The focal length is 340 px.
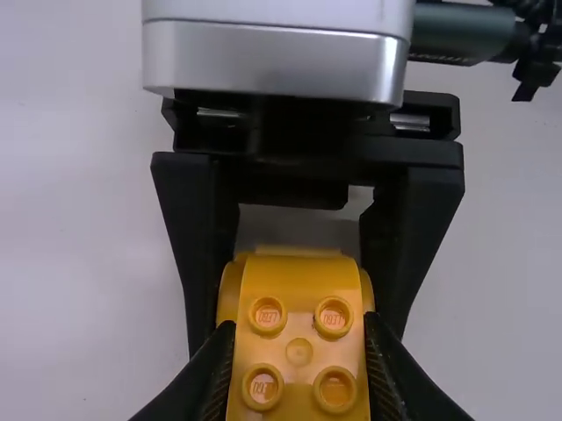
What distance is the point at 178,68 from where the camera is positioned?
0.07 m

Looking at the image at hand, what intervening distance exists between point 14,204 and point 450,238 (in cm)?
22.3

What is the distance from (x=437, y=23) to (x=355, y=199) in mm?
108

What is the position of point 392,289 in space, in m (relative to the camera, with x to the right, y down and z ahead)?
(0.034, 0.025, 0.111)

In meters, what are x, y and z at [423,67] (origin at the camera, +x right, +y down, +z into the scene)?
(0.105, -0.113, 0.264)

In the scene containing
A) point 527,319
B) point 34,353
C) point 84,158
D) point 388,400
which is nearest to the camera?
point 388,400

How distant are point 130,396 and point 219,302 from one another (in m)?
0.06

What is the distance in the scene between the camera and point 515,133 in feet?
0.74

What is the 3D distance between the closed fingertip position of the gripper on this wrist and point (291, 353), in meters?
0.01

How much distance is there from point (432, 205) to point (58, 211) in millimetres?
173

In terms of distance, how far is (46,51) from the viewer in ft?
0.81

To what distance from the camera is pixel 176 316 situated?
0.15 meters

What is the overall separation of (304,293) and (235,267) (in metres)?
0.03

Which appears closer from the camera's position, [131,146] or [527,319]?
[527,319]

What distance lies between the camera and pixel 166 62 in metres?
0.07

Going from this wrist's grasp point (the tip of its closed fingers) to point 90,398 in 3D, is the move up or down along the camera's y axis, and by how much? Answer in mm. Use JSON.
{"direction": "down", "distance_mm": 35}

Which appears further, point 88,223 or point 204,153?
point 88,223

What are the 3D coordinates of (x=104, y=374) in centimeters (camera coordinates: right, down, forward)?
(-7.2, 6.2, 13.2)

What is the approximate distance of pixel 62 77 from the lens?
230mm

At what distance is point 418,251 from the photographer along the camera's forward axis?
0.11 metres

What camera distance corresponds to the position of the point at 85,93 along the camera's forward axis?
0.22 meters

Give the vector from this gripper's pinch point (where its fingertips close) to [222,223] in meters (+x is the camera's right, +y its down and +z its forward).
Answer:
(-0.023, -0.031, 0.021)

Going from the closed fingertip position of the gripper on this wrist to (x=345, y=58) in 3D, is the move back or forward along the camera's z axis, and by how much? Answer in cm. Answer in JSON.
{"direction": "back", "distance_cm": 2.9}

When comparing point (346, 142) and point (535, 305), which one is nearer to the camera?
point (346, 142)

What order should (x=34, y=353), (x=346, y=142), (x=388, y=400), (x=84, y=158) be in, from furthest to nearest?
(x=84, y=158), (x=34, y=353), (x=346, y=142), (x=388, y=400)

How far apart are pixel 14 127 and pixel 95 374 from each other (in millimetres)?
160

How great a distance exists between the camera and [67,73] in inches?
9.18
